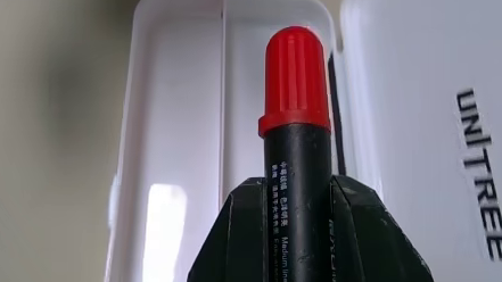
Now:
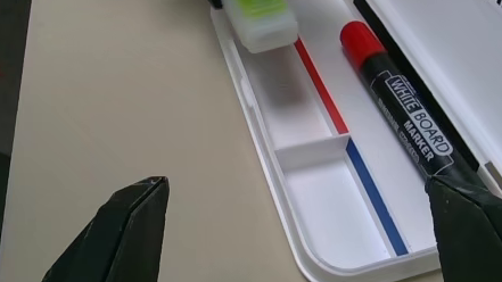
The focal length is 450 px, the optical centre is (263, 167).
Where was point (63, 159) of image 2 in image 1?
out of view
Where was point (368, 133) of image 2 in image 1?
out of view
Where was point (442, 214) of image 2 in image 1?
on the gripper
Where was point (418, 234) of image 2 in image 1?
out of view
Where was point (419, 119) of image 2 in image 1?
out of view
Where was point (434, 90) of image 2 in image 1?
hidden
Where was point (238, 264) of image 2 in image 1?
out of view
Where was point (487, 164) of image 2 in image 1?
out of view
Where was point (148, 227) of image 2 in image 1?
on the gripper
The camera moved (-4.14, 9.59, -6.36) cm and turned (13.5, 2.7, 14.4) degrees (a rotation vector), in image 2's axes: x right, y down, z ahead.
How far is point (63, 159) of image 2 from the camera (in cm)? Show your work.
Same point in image 1: out of view, so can't triangulate
Depth ≈ 19.9 cm
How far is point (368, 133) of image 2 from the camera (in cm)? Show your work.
Same point in image 1: out of view, so can't triangulate
Depth ≈ 21.0 cm
